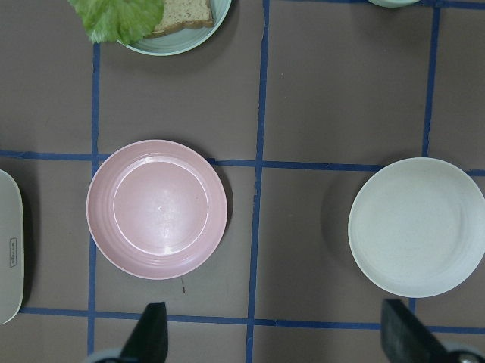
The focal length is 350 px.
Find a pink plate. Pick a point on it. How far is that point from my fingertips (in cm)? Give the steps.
Where the fingertips would meet: pixel (271, 308), depth ~ 16.0 cm
Pink plate: pixel (157, 209), depth ~ 52.4 cm
Ahead = object depth - fingertip depth = 52.4 - 16.0 = 36.4 cm
Right of the fingertips ~ -14.2 cm
Down from the fingertips ~ -1.8 cm
Straight-line distance = sqrt(ahead**2 + right**2 + down**2) = sqrt(36.4**2 + (-14.2)**2 + (-1.8)**2) = 39.1 cm
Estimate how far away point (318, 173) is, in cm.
52.0
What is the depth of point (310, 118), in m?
0.516
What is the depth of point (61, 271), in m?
0.532
